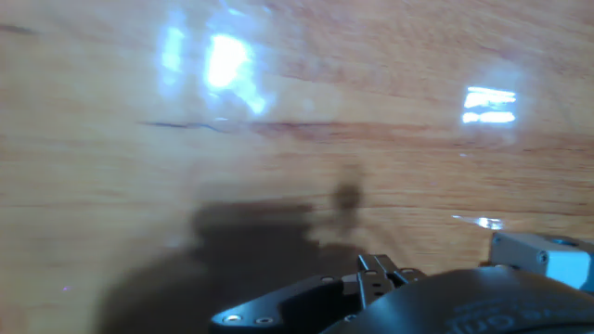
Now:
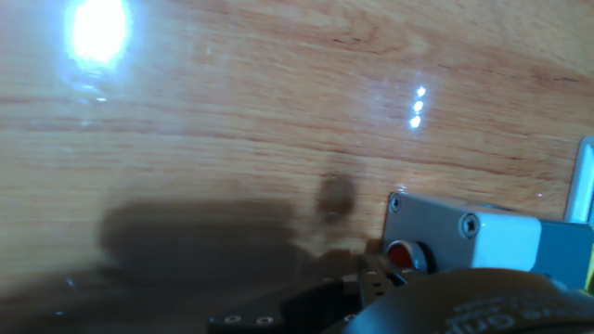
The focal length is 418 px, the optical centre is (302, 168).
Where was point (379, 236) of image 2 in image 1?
[487, 260]
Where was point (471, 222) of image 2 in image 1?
[543, 256]
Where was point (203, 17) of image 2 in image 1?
[382, 143]
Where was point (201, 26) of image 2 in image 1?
[381, 148]
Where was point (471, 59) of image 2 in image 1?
[546, 143]
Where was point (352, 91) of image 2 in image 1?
[466, 172]
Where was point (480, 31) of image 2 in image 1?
[552, 124]
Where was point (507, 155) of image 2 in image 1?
[576, 202]
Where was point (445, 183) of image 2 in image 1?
[530, 224]
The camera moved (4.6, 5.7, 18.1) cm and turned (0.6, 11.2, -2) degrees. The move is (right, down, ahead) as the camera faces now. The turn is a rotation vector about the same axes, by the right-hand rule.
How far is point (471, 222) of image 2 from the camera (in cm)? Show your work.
Match in image 1: (543, 256)
Lens distortion: small
Corrected for the turn = (543, 256) rotated by (-0.6, -11.2, 2) degrees = (442, 259)
Parallax in y = 259 - 222 = 37 px
Pixels from centre = 259 - 168 = 91 px
Depth = (focal length × move down - pixels from centre × move ahead) / parallax = (418 × 5.7 - 91 × 18.1) / 37 = (2382.6 - 1647.1) / 37 = 735.5 / 37 = 19.9 cm
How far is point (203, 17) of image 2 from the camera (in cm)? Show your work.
Match in image 1: (382, 143)
Lens distortion: small
Corrected for the turn = (382, 143) rotated by (-0.6, -11.2, 2) degrees = (300, 149)
Parallax in y = 149 - 17 = 132 px
Pixels from centre = 149 - 168 = -19 px
Depth = (focal length × move down - pixels from centre × move ahead) / parallax = (418 × 5.7 - (-19) × 18.1) / 132 = (2382.6 - (-343.9)) / 132 = 2726.5 / 132 = 20.7 cm
